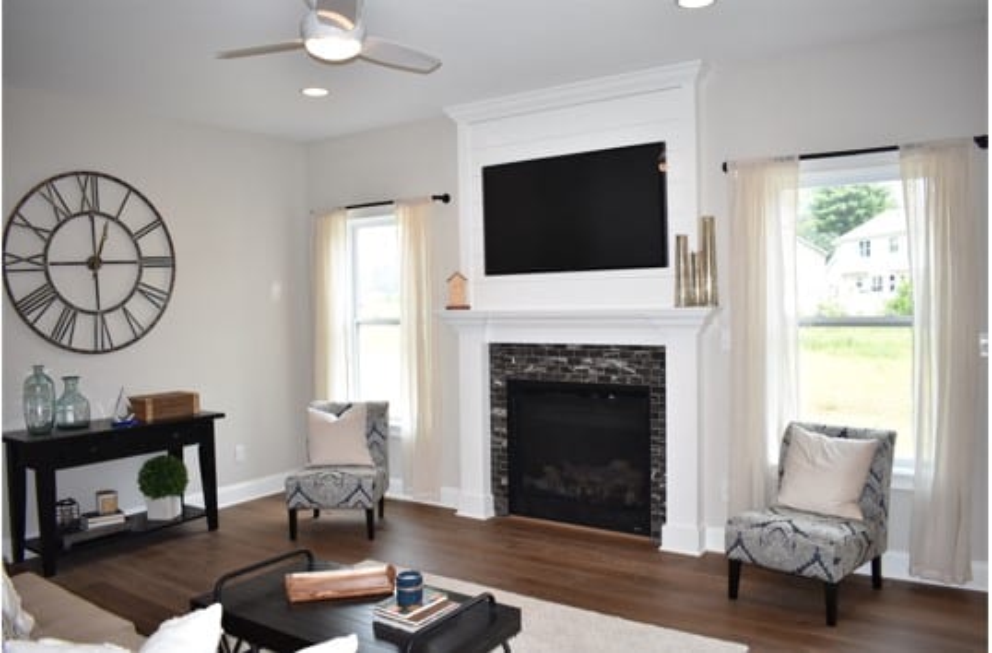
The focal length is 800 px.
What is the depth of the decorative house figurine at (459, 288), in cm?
540.6
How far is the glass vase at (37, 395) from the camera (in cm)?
446.5
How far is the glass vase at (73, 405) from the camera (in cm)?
469.9
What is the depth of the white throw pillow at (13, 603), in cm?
243.2
